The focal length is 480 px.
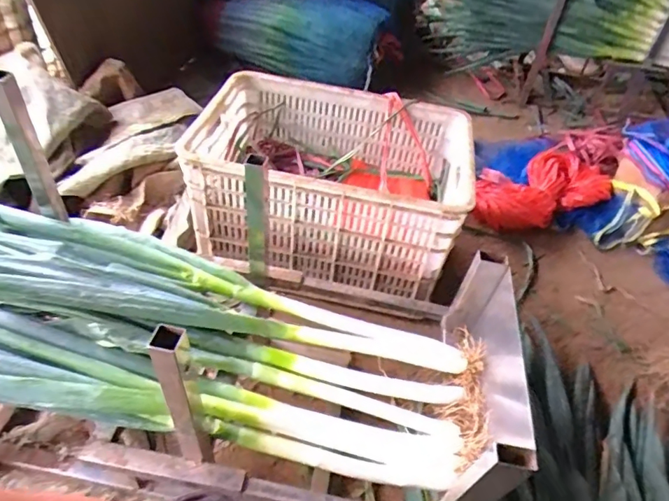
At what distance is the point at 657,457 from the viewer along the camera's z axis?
76.7 cm

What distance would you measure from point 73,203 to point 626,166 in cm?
128.2

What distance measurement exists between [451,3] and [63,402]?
5.406 ft

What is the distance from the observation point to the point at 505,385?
63.2 cm

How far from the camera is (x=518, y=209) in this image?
116.5cm

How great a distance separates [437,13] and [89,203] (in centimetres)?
150.5

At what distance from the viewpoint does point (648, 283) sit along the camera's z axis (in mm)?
1099

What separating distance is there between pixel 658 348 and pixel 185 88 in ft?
4.790

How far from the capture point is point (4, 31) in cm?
124.7

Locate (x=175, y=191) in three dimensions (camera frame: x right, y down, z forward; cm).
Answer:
(-37.4, -14.0, 113.3)

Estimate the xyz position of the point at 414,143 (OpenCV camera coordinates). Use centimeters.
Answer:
(17.5, -23.5, 104.9)

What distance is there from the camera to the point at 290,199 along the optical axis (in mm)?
830

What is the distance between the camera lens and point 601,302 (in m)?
1.060

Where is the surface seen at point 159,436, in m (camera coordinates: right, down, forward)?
(-0.262, 0.278, 0.718)

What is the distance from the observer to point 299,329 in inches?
26.81

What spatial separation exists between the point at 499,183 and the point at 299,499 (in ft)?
3.080

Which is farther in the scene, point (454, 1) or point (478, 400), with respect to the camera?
point (454, 1)

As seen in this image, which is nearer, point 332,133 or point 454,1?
point 332,133

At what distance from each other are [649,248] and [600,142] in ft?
1.312

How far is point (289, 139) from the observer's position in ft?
3.587

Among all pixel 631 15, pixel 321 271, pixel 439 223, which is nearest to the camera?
pixel 439 223

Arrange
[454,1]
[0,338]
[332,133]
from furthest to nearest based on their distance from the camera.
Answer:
[454,1] → [332,133] → [0,338]

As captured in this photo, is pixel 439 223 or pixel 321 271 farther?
pixel 321 271
